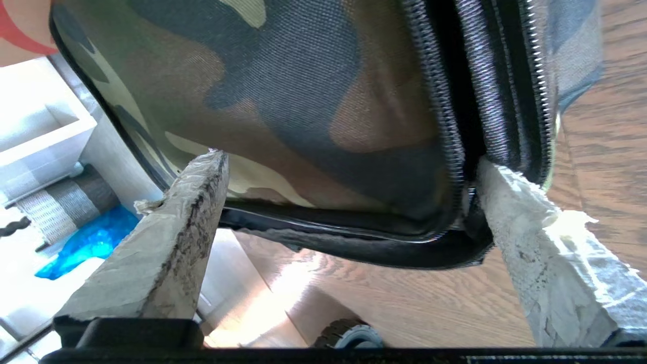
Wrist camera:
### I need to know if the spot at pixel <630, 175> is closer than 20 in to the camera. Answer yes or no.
yes

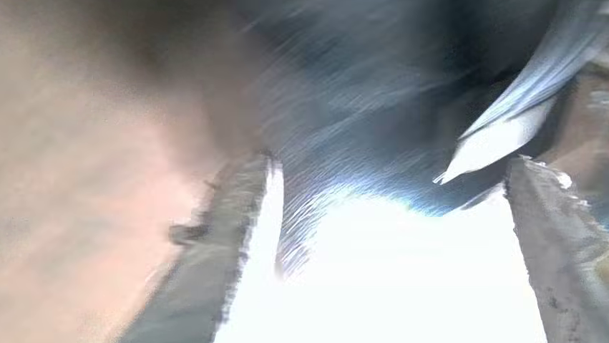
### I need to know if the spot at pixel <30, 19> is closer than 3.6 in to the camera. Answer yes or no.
no

